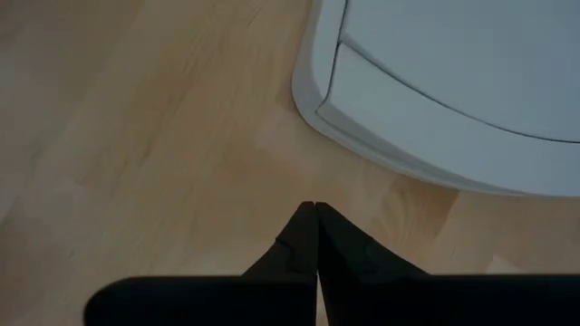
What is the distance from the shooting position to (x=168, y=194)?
159mm

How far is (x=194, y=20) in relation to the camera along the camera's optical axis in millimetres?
161

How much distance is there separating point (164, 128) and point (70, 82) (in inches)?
2.08

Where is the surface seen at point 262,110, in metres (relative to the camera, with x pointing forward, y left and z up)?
(0.166, 0.017, 0.031)

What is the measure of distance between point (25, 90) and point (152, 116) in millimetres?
63

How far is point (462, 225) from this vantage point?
0.599ft

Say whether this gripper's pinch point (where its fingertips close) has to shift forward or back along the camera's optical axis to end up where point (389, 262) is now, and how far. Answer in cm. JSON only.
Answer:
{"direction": "back", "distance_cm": 4.6}

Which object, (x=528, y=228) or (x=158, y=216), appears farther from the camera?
(x=528, y=228)

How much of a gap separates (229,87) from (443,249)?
6.36 inches

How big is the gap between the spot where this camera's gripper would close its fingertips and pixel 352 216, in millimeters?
70

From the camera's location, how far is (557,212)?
19.4 centimetres

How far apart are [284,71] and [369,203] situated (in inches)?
3.62

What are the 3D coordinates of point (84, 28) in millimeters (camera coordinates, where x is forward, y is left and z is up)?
(153, 109, 72)

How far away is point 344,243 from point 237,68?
125 mm

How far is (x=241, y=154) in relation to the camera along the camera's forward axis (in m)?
0.164

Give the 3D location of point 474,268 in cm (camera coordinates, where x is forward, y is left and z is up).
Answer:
(18.4, -11.6, -6.5)

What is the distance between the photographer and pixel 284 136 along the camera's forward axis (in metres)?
0.168

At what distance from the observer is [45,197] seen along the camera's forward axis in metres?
0.150

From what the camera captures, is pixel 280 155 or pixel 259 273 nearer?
pixel 259 273

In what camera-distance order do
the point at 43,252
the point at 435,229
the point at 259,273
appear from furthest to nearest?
1. the point at 435,229
2. the point at 43,252
3. the point at 259,273

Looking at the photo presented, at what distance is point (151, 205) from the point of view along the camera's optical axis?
0.157 meters

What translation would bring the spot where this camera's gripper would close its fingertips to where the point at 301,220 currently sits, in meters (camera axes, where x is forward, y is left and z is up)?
(-0.022, 0.007, 0.003)

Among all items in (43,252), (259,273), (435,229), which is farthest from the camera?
(435,229)

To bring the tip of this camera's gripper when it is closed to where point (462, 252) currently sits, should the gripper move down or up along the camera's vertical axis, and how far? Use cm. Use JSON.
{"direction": "down", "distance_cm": 3.5}

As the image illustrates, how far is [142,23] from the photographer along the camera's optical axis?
15.7 cm

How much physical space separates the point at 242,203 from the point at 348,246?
102mm

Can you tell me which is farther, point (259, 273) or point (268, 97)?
point (268, 97)
